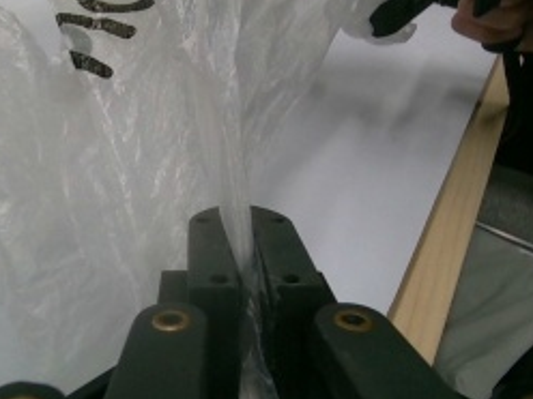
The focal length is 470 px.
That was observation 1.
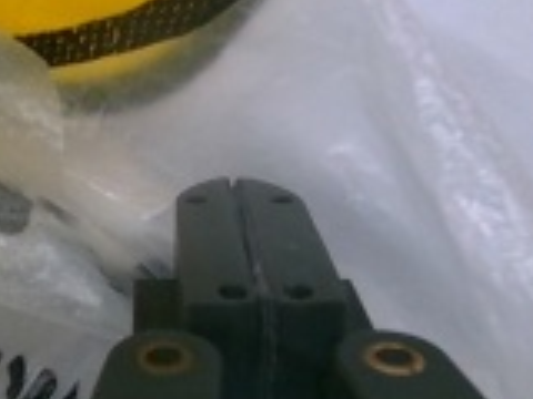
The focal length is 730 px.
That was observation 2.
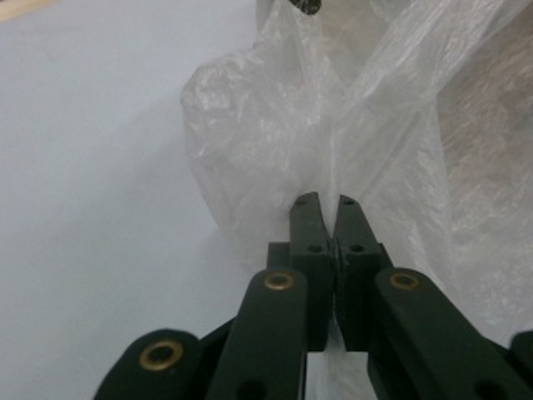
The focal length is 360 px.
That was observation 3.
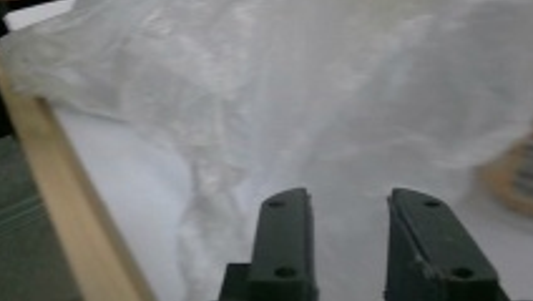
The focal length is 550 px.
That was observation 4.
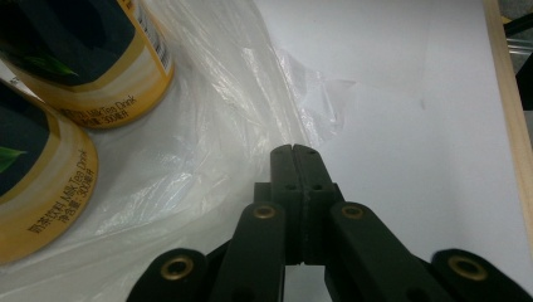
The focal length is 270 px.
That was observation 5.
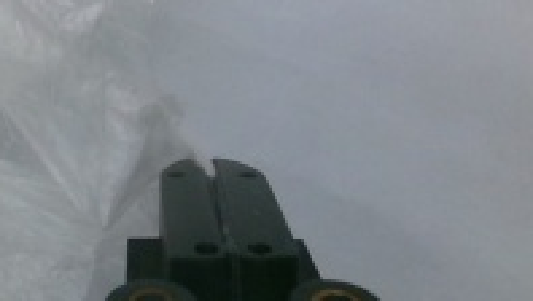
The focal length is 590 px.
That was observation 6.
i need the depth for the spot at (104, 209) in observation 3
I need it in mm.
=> The camera is 183 millimetres from the spot at (104, 209) in observation 3.
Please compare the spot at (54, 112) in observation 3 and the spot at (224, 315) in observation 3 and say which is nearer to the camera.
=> Looks like the spot at (224, 315) in observation 3.
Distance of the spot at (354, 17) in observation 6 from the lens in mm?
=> About 171 millimetres.
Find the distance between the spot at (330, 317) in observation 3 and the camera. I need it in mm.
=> 81 millimetres, roughly.
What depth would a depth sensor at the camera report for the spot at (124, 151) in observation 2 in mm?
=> That's 124 millimetres.
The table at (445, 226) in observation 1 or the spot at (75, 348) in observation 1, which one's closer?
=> The spot at (75, 348) in observation 1 is closer.
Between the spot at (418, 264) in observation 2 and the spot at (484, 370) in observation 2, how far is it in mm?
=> ~19 millimetres
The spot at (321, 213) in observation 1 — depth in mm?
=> About 255 millimetres from the camera.
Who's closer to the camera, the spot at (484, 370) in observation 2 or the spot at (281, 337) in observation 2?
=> That would be the spot at (281, 337) in observation 2.
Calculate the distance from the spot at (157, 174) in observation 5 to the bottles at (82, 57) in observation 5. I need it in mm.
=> 51 millimetres
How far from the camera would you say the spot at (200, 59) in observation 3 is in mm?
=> The spot at (200, 59) in observation 3 sits about 252 millimetres away.
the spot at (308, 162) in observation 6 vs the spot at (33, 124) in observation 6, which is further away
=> The spot at (308, 162) in observation 6, by depth.
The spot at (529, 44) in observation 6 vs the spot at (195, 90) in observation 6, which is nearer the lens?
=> The spot at (195, 90) in observation 6 sits closer.
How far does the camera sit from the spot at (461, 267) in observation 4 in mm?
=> It's 75 millimetres away.
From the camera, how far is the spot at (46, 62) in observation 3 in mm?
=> I'd estimate 246 millimetres.
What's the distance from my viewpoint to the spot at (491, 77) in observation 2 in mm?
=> It's about 130 millimetres away.
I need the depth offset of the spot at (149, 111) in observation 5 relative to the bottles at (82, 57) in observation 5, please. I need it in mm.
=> The gap is 33 millimetres.
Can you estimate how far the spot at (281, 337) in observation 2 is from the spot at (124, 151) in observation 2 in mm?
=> Around 56 millimetres.
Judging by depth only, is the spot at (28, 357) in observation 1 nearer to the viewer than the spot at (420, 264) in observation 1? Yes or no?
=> yes
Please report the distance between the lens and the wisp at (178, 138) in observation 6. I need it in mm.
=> Looks like 128 millimetres.
